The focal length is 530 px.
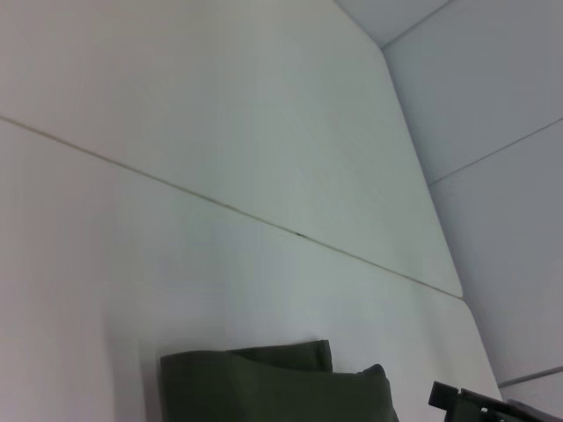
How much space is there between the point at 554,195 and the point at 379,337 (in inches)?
18.07

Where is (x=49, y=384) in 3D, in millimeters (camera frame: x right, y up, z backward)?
(-121, -91, -290)

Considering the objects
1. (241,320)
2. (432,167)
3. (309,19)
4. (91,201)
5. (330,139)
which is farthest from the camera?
(432,167)

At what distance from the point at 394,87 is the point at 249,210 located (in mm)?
702

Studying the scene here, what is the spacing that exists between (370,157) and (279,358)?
461 mm

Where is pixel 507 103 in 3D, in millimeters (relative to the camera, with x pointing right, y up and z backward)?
(409, 197, -957)

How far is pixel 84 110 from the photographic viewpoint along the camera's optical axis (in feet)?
1.31

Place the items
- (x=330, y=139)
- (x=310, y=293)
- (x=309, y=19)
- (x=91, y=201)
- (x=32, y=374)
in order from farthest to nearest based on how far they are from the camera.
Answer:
(x=309, y=19) > (x=330, y=139) > (x=310, y=293) > (x=91, y=201) > (x=32, y=374)

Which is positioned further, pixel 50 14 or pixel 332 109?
pixel 332 109

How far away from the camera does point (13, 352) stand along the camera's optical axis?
283 millimetres

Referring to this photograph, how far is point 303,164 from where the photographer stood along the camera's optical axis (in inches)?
25.35

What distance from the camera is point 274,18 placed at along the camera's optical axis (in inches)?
29.78

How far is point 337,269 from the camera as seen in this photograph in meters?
0.60

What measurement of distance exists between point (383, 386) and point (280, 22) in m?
0.53

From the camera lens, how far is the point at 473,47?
1016mm

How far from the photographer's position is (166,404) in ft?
1.11

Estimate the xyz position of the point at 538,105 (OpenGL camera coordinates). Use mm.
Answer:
(448, 186, -922)

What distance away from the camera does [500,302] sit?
0.89 metres

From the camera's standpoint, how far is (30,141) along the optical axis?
349mm

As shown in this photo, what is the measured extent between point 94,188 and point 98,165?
2.1cm

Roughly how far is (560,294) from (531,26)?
1.543ft

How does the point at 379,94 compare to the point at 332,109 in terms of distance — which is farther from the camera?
the point at 379,94

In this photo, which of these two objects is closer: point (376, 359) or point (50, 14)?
point (50, 14)
